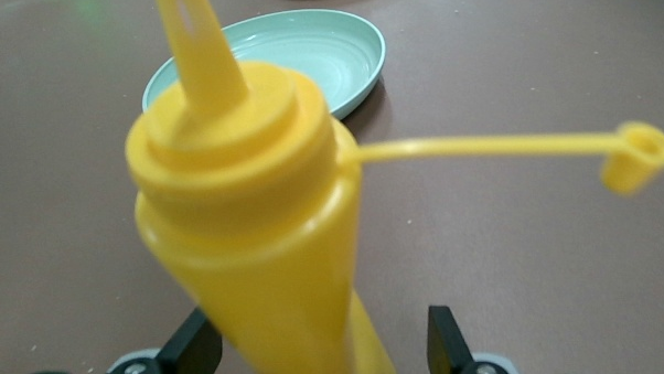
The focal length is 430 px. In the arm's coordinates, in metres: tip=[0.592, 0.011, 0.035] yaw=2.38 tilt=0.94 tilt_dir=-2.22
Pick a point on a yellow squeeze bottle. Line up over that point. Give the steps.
Yellow squeeze bottle: pixel (246, 212)
Where the gripper would land: (327, 320)
Gap right in the picture ≈ 0.011 m, ignoring height (the point only appears left of the landing spot because of the viewpoint)
Gap up in the picture ≈ -0.034 m, ignoring height (the point only appears above the landing spot because of the viewpoint)
Picture right, in the arm's axes = (cos(yaw), sin(yaw)) = (cos(2.38), sin(2.38)) = (-0.724, 0.690)
Picture up, in the arm's axes = (-sin(yaw), cos(yaw)) = (-0.690, -0.724)
Move = gap right · picture right + gap up · picture up = 0.011 · (-0.724, 0.690) + (-0.034) · (-0.690, -0.724) = (0.015, 0.032) m
New position = tip + move = (0.592, 0.011) + (0.015, 0.032) = (0.607, 0.043) m
Distance to move = √(0.015² + 0.032²) = 0.035 m
Lined up already (within 0.02 m)? 0.035 ≥ 0.02, so no
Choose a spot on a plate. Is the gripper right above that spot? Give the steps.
Plate: pixel (334, 46)
Where the gripper would land: (327, 320)
Gap right in the picture ≈ -0.008 m
Gap up in the picture ≈ 0.278 m
Picture right, in the arm's axes = (cos(yaw), sin(yaw)) = (cos(2.38), sin(2.38)) = (-0.724, 0.690)
Picture up, in the arm's axes = (-sin(yaw), cos(yaw)) = (-0.690, -0.724)
Move = gap right · picture right + gap up · picture up = -0.008 · (-0.724, 0.690) + 0.278 · (-0.690, -0.724) = (-0.186, -0.207) m
New position = tip + move = (0.592, 0.011) + (-0.186, -0.207) = (0.406, -0.196) m
Distance to move = √((-0.186)² + (-0.207)²) = 0.278 m
Lined up (within 0.02 m)? 0.278 ≥ 0.02, so no
